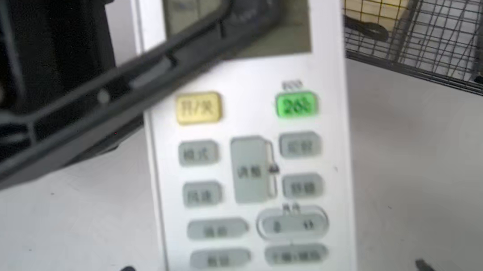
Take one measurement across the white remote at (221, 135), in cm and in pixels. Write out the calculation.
Real size ≈ 5.2 cm
Edge pixels: (148, 142), (348, 124)
Apparent size = √((348 − 148)² + (142 − 124)²) = 201 px
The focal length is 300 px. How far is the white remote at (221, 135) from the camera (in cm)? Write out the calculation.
Distance = focal length × real size ÷ apparent size = 300 × 5.2 ÷ 201 = 7.8 cm
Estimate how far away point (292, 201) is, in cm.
7.8
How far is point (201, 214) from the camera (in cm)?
7.9
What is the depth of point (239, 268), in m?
0.079
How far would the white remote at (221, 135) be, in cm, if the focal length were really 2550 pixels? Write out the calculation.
Distance = focal length × real size ÷ apparent size = 2550 × 5.2 ÷ 201 = 66.0 cm
